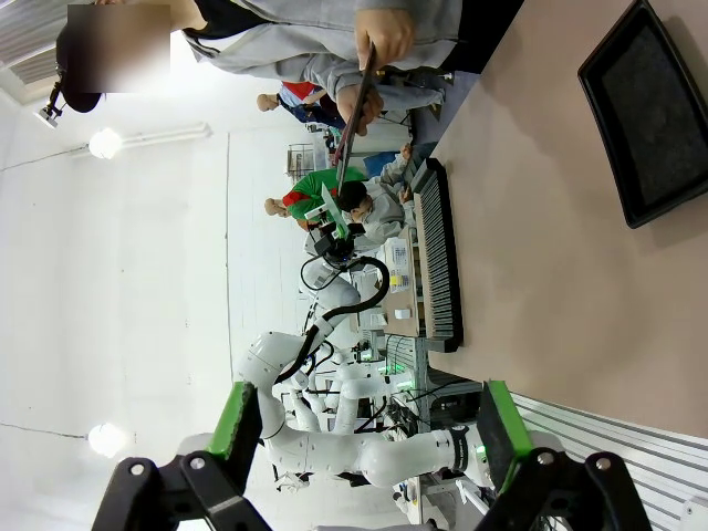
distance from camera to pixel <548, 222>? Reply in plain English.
I'd estimate 52.3 cm.
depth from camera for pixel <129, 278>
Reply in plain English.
Around 508.6 cm.
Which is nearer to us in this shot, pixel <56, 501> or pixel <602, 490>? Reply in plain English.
pixel <602, 490>
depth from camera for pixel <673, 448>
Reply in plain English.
About 35.5 cm from the camera.
